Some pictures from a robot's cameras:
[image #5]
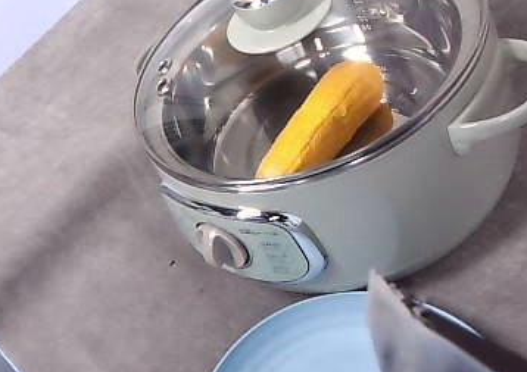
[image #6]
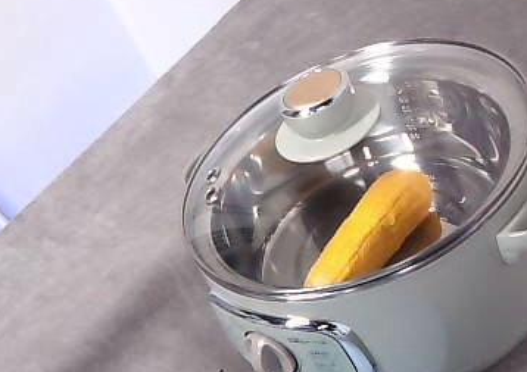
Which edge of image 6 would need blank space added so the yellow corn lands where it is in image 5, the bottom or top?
Bottom
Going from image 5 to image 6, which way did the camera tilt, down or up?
Up
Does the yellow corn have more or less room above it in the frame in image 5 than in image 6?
Less
